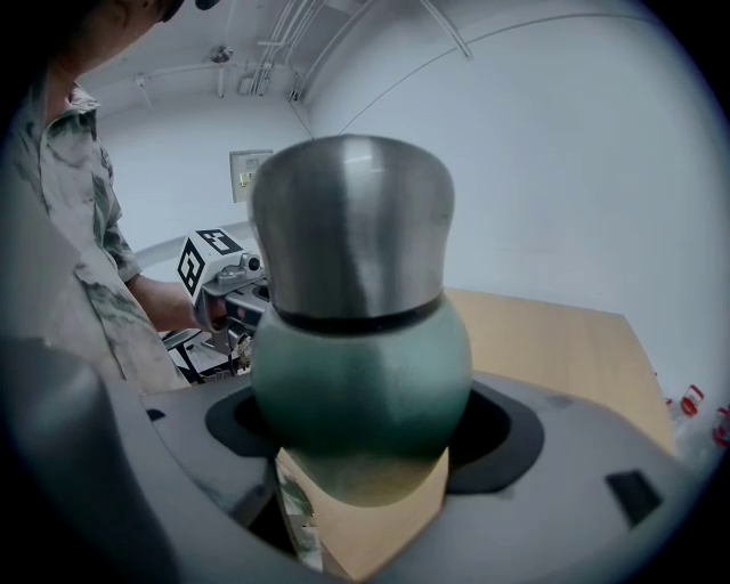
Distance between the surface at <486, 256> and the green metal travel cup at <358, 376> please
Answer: 37.1 inches
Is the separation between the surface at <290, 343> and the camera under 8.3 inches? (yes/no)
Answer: yes
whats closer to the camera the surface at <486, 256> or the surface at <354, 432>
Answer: the surface at <354, 432>
